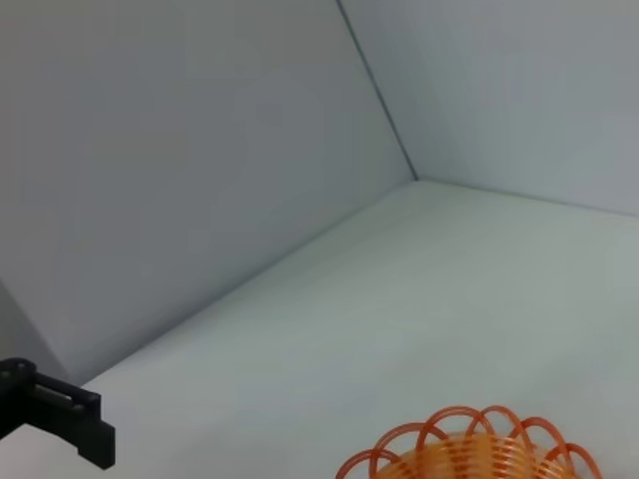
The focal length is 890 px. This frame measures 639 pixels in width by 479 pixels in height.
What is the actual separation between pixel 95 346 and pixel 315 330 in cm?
25.2

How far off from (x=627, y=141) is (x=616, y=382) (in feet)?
0.64

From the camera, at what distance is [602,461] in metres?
0.43

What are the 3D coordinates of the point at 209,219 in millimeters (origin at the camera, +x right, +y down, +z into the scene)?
(-104, -19, 861)

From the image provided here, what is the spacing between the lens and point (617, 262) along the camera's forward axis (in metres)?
0.59

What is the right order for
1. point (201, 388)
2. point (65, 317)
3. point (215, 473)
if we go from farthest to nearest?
point (65, 317), point (201, 388), point (215, 473)

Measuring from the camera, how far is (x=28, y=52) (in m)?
0.78

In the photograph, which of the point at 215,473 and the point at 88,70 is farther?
the point at 88,70

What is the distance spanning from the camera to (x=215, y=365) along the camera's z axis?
0.74 metres

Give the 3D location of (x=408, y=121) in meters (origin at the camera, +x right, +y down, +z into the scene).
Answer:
(0.087, -0.114, 0.870)

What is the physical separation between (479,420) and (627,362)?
99 millimetres

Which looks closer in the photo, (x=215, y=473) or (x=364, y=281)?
(x=215, y=473)

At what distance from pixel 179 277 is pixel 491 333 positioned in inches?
14.78

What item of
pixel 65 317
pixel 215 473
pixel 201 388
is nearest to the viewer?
pixel 215 473

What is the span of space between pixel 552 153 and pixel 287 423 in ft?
0.95

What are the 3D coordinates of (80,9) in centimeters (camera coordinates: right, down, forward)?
(-19.9, -19.2, 78.4)

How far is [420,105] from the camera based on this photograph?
830 millimetres

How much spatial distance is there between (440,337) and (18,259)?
1.339ft

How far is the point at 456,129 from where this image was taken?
796 millimetres

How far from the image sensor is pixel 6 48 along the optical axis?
773 millimetres

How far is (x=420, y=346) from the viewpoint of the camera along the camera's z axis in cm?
61.1

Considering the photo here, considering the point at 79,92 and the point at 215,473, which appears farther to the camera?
the point at 79,92

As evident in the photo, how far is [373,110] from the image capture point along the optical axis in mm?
891
